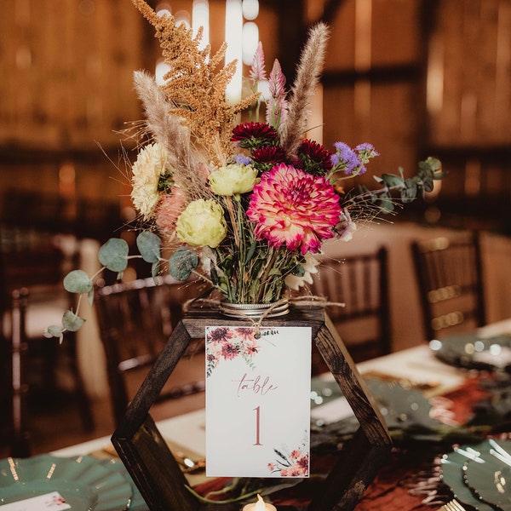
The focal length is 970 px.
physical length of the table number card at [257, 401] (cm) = 18
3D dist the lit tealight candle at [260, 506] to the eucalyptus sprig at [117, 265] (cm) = 33
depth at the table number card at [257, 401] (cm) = 116
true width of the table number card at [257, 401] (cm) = 12
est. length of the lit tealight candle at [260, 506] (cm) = 4
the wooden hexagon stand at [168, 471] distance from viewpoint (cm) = 124
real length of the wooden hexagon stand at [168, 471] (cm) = 32
